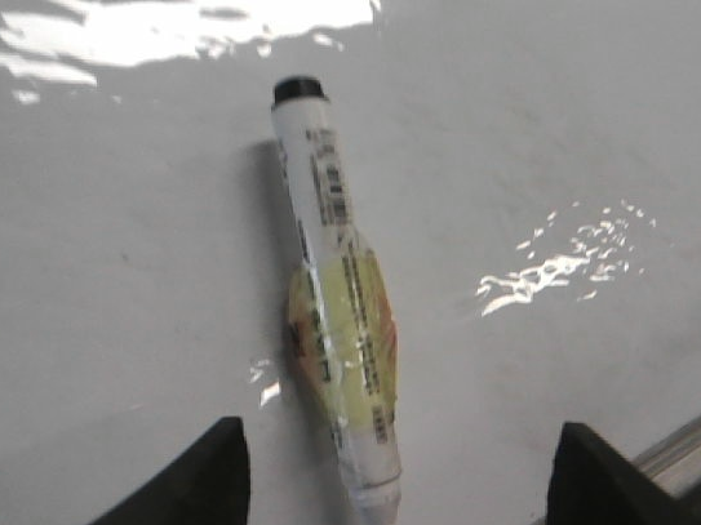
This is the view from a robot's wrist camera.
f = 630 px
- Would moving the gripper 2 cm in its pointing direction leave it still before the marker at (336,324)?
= Yes.
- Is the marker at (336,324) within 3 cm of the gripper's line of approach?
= Yes.
